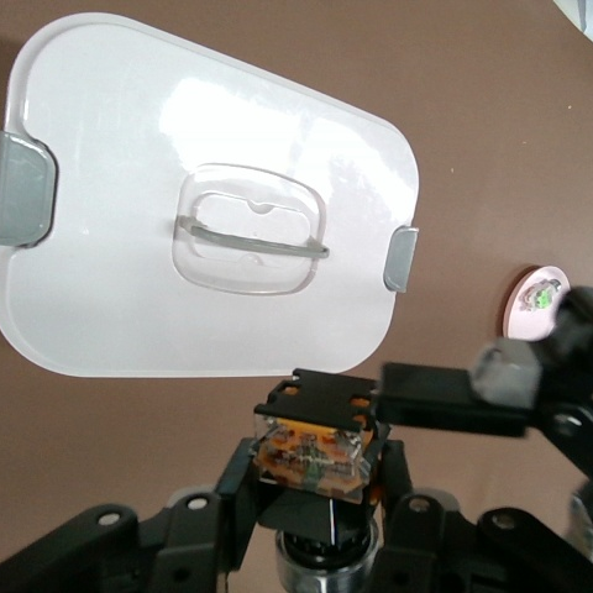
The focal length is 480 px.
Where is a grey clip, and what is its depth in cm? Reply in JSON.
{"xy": [20, 190], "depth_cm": 27.8}
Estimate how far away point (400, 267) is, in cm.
46.1
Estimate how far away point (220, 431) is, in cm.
57.0
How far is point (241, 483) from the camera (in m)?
0.130
